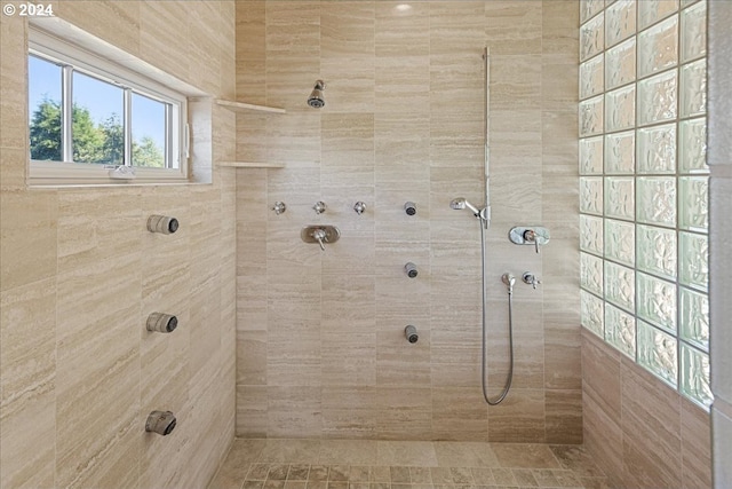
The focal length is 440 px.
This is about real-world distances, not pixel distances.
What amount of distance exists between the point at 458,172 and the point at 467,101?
0.38 m

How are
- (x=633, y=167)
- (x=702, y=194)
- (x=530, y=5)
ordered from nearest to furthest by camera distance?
1. (x=702, y=194)
2. (x=633, y=167)
3. (x=530, y=5)

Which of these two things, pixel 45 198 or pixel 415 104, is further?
pixel 415 104

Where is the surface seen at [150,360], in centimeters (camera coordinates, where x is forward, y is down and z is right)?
(154, 41, -76)

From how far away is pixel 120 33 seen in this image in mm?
1366

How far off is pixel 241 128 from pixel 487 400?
2.00 metres

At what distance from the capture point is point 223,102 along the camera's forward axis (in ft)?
7.05

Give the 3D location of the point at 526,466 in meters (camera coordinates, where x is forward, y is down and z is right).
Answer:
(2.18, 1.11, 0.80)

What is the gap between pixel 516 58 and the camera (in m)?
2.32

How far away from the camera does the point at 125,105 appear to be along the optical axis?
165 centimetres

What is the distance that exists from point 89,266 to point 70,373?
287mm

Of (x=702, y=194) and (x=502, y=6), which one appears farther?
(x=502, y=6)

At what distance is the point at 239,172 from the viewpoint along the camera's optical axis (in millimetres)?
2422

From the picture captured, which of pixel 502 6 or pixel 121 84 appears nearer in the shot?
pixel 121 84

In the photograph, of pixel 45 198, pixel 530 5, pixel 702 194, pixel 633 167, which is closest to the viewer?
pixel 45 198

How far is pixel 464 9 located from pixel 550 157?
91 centimetres

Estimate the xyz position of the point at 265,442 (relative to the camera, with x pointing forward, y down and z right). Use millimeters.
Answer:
(2406, 1092, -552)

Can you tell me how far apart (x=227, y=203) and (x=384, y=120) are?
0.95 metres

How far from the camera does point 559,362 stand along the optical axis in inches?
93.1

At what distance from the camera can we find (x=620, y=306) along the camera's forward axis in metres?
1.99

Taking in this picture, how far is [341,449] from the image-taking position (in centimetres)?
233

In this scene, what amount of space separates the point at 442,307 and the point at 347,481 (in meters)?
0.98

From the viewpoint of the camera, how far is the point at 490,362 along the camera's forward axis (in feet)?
7.80
